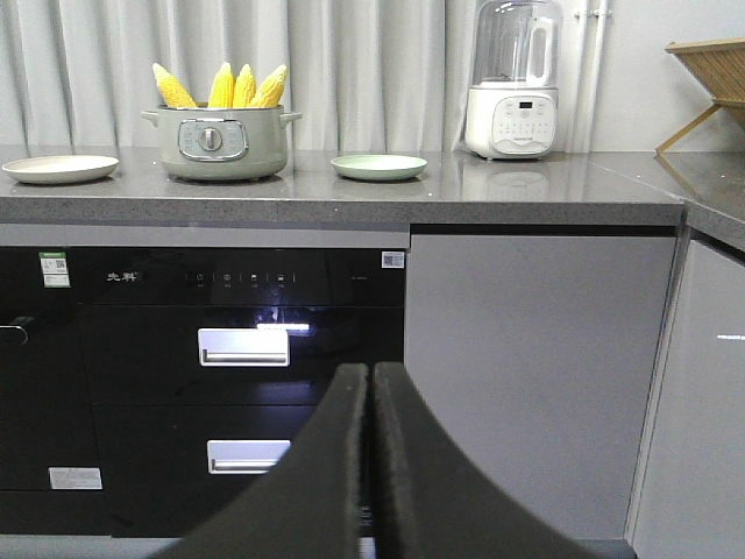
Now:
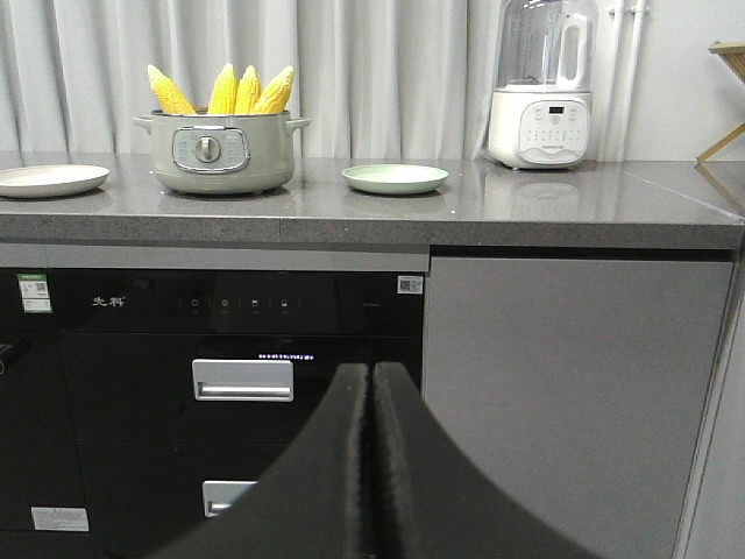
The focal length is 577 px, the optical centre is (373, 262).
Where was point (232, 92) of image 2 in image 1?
[230, 88]
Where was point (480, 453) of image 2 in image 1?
[457, 411]
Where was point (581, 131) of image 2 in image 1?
[548, 124]
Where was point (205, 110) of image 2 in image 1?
[205, 104]
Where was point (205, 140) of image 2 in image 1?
[208, 131]
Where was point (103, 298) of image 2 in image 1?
[116, 274]
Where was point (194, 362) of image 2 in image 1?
[200, 331]
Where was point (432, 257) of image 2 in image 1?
[412, 235]
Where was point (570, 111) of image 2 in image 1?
[538, 106]
